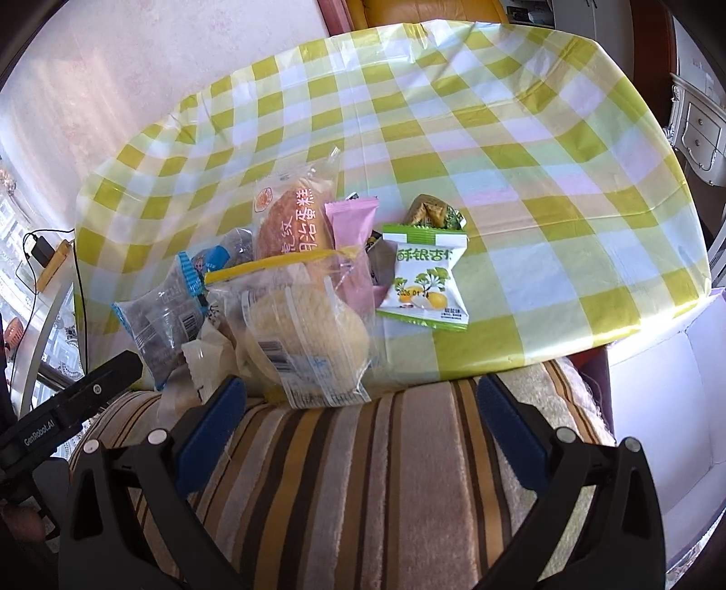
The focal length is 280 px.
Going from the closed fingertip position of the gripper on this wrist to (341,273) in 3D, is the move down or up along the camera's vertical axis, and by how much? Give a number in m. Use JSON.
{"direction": "up", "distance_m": 0.048}

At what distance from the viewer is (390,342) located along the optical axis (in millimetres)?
179

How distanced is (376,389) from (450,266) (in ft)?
0.29

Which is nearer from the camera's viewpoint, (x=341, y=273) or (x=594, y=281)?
(x=341, y=273)

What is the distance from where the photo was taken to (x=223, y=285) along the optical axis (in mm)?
140

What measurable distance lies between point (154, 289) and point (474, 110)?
1.445ft

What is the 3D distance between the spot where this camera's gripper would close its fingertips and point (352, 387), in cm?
1.4

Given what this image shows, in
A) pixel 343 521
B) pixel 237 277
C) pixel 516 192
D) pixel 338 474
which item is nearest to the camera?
pixel 343 521

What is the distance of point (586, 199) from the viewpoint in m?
0.20

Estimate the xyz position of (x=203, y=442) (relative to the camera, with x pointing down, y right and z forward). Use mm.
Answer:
(43, -48, 67)

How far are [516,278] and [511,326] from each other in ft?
0.13

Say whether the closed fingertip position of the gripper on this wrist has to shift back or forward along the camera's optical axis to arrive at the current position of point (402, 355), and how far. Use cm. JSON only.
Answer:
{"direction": "forward", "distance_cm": 4.3}

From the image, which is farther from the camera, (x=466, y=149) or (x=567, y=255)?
(x=466, y=149)

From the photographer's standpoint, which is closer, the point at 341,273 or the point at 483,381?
the point at 483,381

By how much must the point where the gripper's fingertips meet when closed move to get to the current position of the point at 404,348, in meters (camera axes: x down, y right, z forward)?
(-0.005, 0.026, 0.045)

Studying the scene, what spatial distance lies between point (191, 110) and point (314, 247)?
2.031 ft

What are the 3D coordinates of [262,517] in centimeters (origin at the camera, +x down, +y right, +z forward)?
(9.3, -4.2, 8.7)

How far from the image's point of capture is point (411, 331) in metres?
0.18

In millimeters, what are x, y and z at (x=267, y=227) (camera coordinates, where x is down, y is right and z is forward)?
(-51, -67, 187)

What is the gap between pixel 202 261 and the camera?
0.706ft

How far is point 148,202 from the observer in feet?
1.29

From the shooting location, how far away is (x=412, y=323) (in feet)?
0.60

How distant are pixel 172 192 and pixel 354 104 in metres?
0.38

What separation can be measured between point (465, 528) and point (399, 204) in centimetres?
25.0

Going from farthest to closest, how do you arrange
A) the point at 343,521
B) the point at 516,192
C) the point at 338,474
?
the point at 516,192, the point at 338,474, the point at 343,521

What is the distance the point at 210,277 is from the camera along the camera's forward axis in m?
0.14

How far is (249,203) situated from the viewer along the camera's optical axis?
33.2 cm
